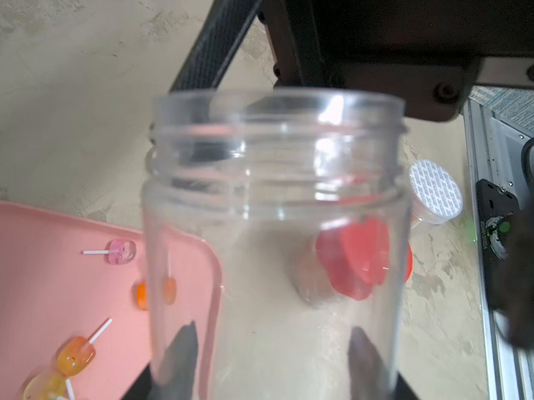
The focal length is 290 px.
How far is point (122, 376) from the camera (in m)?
0.215
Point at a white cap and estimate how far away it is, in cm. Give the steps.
Pixel: (438, 198)
Edges: (433, 162), (439, 224)
Size in the image = sqrt((439 - 433)^2 + (224 - 162)^2) = 62 px
Physical size: about 5.2 cm
Depth = focal length * physical size / size in the image = 290 * 5.2 / 62 = 24.3 cm
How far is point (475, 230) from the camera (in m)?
0.402
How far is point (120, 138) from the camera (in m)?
0.311
